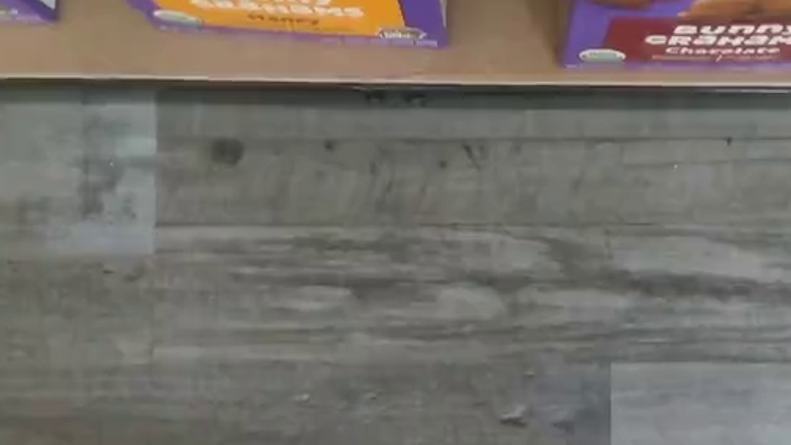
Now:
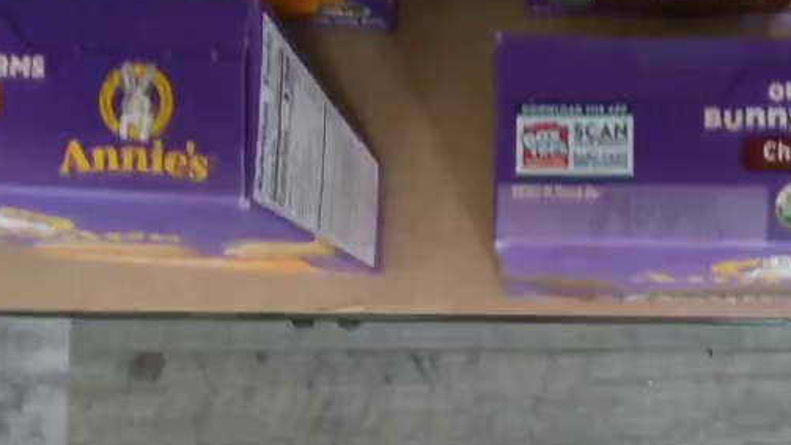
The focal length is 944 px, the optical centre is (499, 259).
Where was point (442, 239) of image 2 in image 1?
[501, 16]
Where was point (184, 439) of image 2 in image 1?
[262, 216]
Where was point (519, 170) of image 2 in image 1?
out of view
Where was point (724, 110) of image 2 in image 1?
out of view
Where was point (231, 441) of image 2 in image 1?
[304, 218]
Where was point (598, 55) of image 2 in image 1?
out of view
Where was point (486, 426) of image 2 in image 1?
[530, 206]
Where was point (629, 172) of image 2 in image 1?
out of view
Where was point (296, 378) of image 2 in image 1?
[360, 163]
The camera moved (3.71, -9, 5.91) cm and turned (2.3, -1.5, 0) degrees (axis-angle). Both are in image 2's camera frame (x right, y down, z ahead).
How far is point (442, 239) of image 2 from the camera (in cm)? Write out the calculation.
In image 1: (501, 16)
Lens distortion: small
Without the rotation = (501, 16) rotated by (-2.3, 1.5, 0) degrees = (526, 56)
Parallax in y = 56 - 239 = -183 px
Pixels from centre = 56 - 259 = -203 px
Depth = (focal length * move down - pixels from centre * move ahead) / parallax = (944 * (-9) - (-203) * 5.91) / (-183) = (-8496 - (-1199.73)) / (-183) = -7296.27 / (-183) = 39.9 cm
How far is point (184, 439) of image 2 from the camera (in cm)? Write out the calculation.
In image 1: (262, 216)
Lens distortion: small
Without the rotation = (262, 216) rotated by (-2.3, 1.5, 0) degrees = (288, 254)
Parallax in y = 254 - 439 = -185 px
Pixels from centre = 254 - 259 = -5 px
Depth = (focal length * move down - pixels from centre * move ahead) / parallax = (944 * (-9) - (-5) * 5.91) / (-185) = (-8496 - (-29.55)) / (-185) = -8466.45 / (-185) = 45.8 cm
